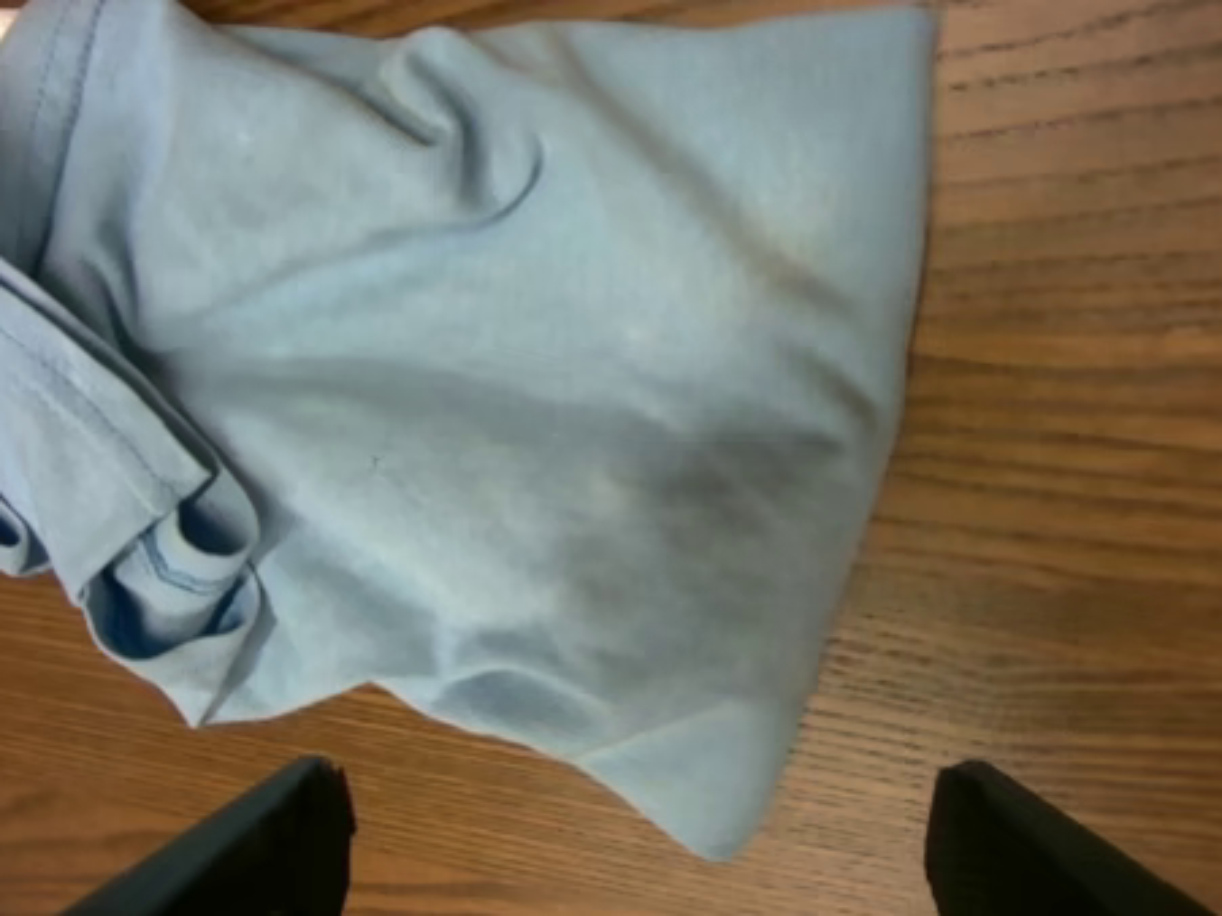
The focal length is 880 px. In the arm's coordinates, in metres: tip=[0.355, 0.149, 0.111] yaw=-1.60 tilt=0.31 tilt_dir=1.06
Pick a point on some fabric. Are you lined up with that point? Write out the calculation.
Fabric: pixel (407, 364)
Going straight down, the gripper lands at: (776, 502)
Error right in the image ≈ -0.087 m
Error up in the image ≈ 0.028 m
Image right, in the arm's axes = (cos(yaw), sin(yaw)) = (cos(-1.60), sin(-1.60)) = (-0.029, -1.000)
Image up, in the arm's axes = (-sin(yaw), cos(yaw)) = (1.000, -0.029)
Move = error right × image right + error up × image up = -0.087 × (-0.029, -1.000) + 0.028 × (1.000, -0.029) = (0.031, 0.086) m
Target = tip + move = (0.355, 0.149) + (0.031, 0.086) = (0.386, 0.235) m
Length of the move = √(0.031² + 0.086²) = 0.091 m
Lined up (within 0.02 m)? 0.091 ≥ 0.02, so no
